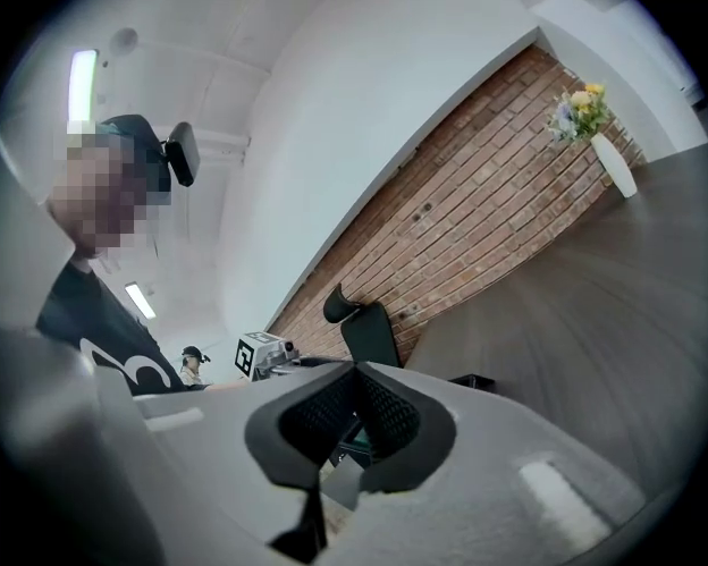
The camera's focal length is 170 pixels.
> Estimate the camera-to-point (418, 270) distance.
78.4 cm
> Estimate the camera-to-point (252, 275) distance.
159.6 cm
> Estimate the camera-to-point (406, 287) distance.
84.2 cm
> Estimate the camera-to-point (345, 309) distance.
89.3 cm
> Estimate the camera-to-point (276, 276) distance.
130.8 cm
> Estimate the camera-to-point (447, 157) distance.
56.4 cm
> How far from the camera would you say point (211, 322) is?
310.3 cm
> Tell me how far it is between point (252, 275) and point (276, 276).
49.9 cm
